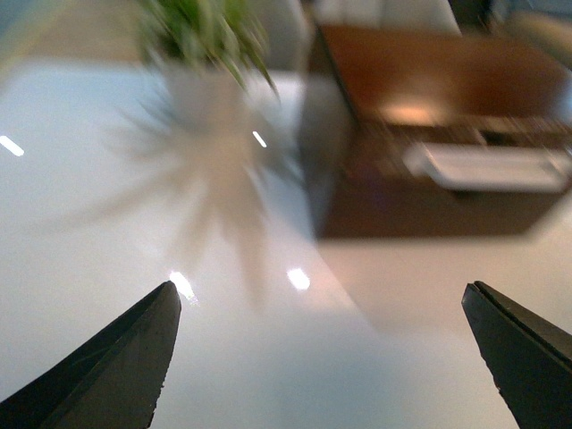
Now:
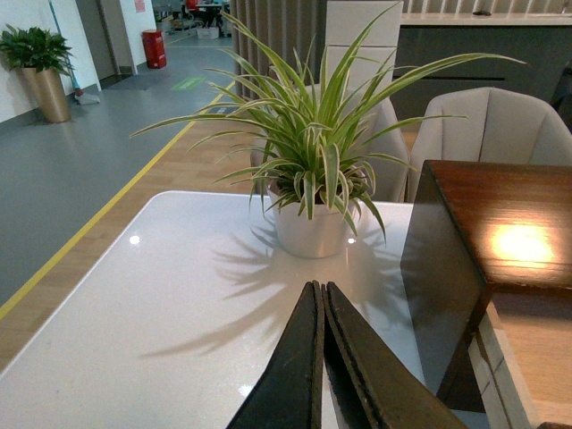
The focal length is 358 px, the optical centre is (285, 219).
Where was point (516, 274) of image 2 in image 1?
[383, 113]
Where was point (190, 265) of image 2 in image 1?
[71, 140]
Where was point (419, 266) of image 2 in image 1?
[308, 128]
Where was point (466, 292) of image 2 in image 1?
[342, 135]
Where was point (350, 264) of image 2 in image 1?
[246, 134]
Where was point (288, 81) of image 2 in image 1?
out of view
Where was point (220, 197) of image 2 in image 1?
[100, 67]
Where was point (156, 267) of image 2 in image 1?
[29, 143]
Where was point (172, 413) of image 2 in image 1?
[68, 276]
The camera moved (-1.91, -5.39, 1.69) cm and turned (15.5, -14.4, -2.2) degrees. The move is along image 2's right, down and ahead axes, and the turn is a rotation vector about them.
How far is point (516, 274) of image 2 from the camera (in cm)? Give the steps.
In image 1: (383, 113)
Lens distortion: small
With the camera's turn undone = (383, 113) rotated by (-15.5, 14.4, 2.2) degrees = (485, 213)
Shift in y = 213 − 274 = -61 px
Pixels from centre = 213 − 219 = -6 px
Depth = (focal length × move down − pixels from centre × move ahead) ÷ shift = (358 × (-5.39) − (-6) × 1.69) ÷ (-61) = (-1929.62 − (-10.14)) ÷ (-61) = -1919.48 ÷ (-61) = 31.5 cm
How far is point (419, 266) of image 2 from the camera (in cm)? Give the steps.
In image 1: (308, 128)
Lens distortion: small
With the camera's turn undone = (308, 128) rotated by (-15.5, 14.4, 2.2) degrees = (402, 228)
Shift in y = 228 − 266 = -38 px
Pixels from centre = 228 − 219 = 9 px
Depth = (focal length × move down − pixels from centre × move ahead) ÷ shift = (358 × (-5.39) − 9 × 1.69) ÷ (-38) = (-1929.62 − 15.21) ÷ (-38) = -1944.83 ÷ (-38) = 51.2 cm
